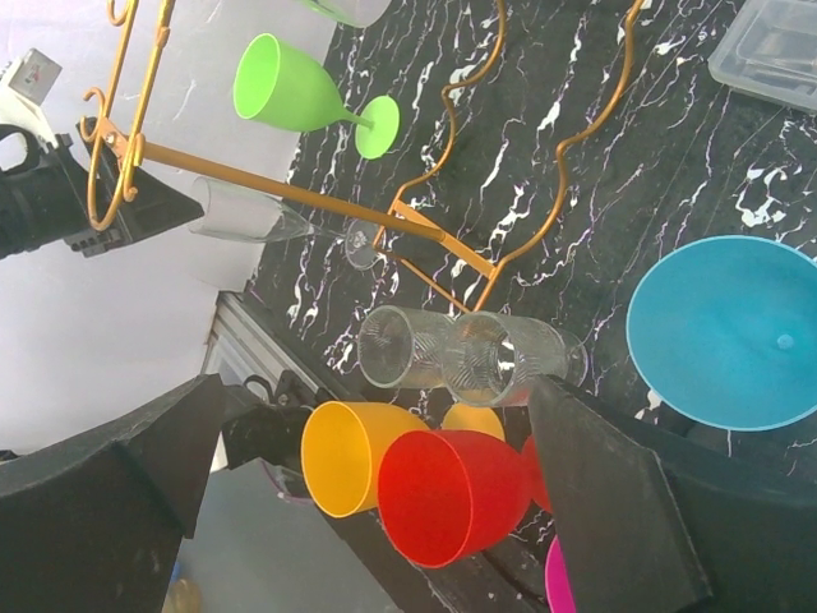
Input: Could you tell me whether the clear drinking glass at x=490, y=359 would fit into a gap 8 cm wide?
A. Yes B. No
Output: A.
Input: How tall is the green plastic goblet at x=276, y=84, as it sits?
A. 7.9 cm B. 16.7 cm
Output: B.
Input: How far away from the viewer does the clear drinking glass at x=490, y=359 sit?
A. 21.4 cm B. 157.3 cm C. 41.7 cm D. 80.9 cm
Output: C.
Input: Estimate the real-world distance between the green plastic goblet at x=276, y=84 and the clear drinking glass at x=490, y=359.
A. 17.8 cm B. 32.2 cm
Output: B.
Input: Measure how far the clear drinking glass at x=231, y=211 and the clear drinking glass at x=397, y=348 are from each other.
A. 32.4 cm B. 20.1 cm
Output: B.
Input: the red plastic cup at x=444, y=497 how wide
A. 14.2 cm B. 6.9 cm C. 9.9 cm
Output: C.
